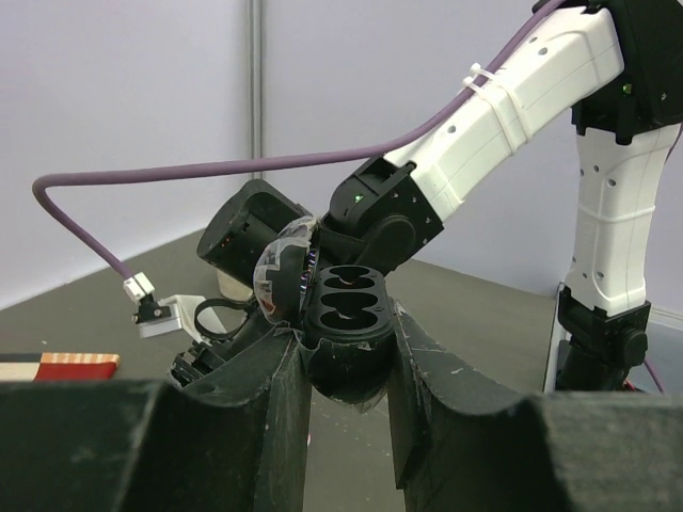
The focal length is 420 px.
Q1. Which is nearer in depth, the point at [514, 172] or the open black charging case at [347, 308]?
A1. the open black charging case at [347, 308]

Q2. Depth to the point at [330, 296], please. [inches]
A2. around 5.1 inches

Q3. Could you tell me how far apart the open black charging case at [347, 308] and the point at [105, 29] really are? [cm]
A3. around 74.1 centimeters

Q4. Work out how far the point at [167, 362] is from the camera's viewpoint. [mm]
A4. around 524 millimeters

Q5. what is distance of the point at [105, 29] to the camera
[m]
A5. around 0.646 meters

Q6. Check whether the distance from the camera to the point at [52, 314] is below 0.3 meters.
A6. no

